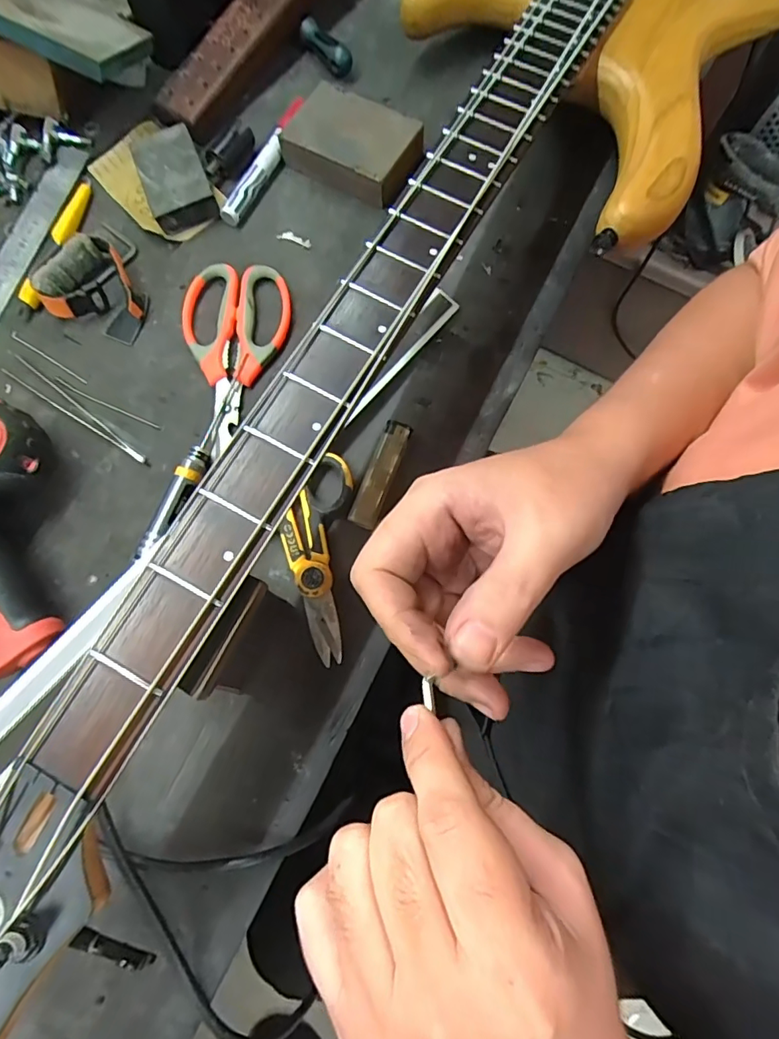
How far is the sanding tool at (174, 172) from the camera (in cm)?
42.1
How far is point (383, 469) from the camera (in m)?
0.351
